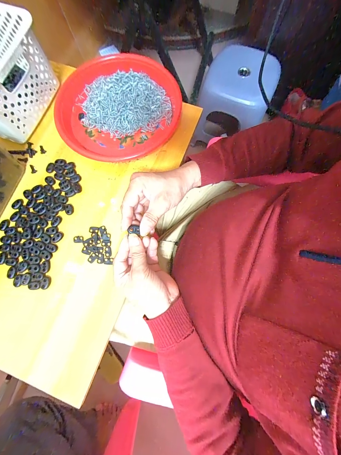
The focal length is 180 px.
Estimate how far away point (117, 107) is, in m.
0.348
